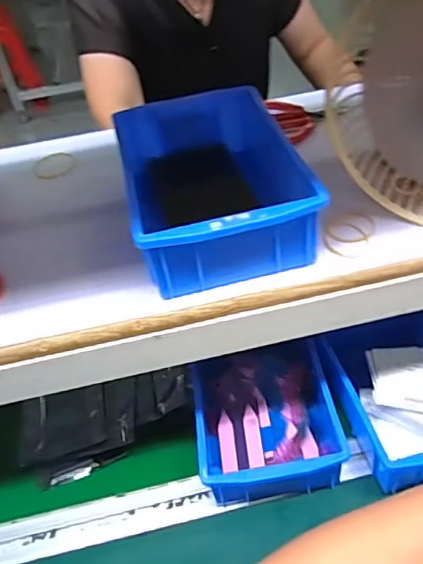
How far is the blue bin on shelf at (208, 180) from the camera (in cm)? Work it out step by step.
Edge pixels: (131, 234), (325, 187)
Actual span ≈ 16.3 cm
Apparent span = sqrt((325 - 131)^2 + (234 - 187)^2) = 200 px
Focal length ≈ 550 px
Distance from the camera = focal length * actual span / apparent span = 550 * 16.3 / 200 = 44.8 cm
